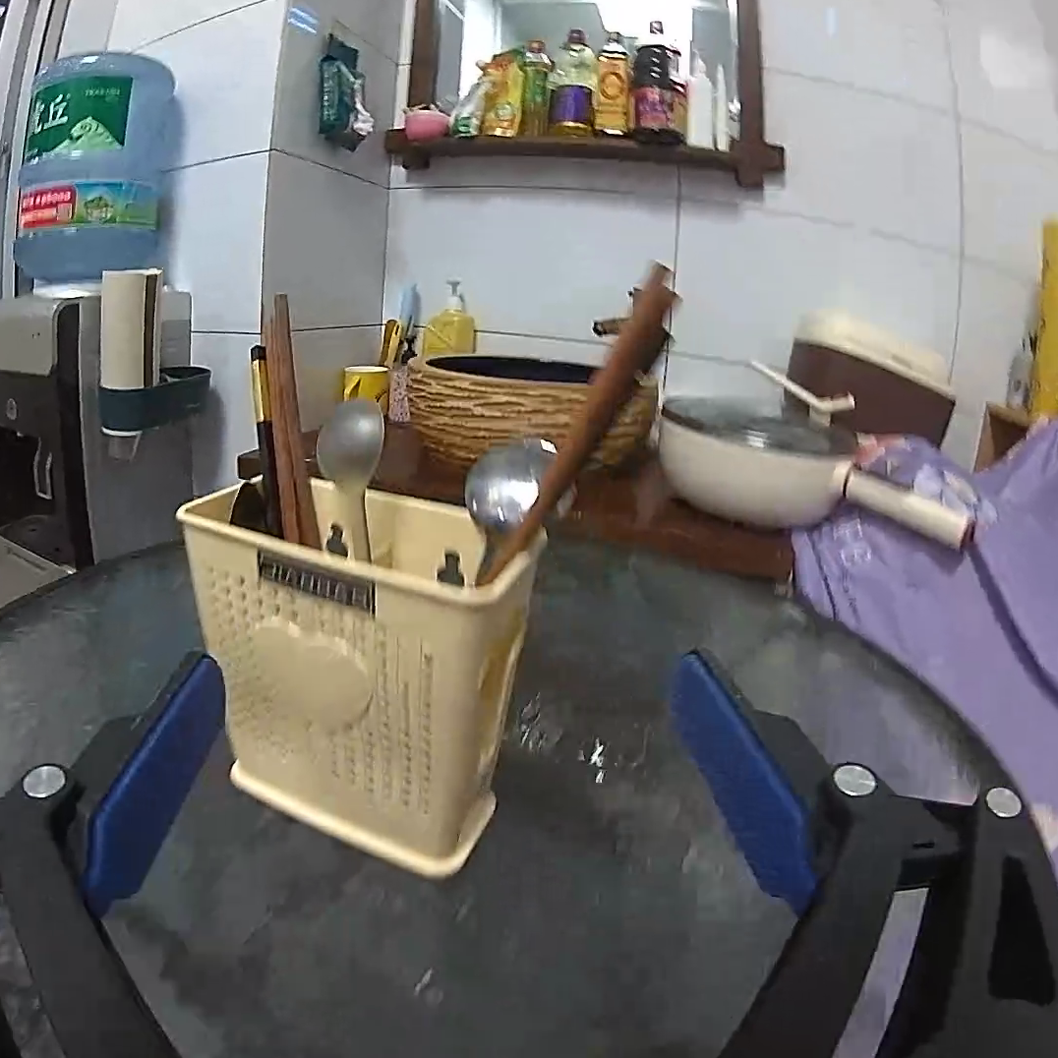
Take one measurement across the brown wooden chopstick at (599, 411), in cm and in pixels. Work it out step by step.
Real size: about 10.9 cm
Edges: (524, 549), (669, 285)
Size in pixels = sqrt((669 - 524)^2 + (549 - 285)^2) = 301 px
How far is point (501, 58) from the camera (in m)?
0.94
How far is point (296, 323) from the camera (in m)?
0.98
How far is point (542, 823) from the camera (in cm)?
27.3
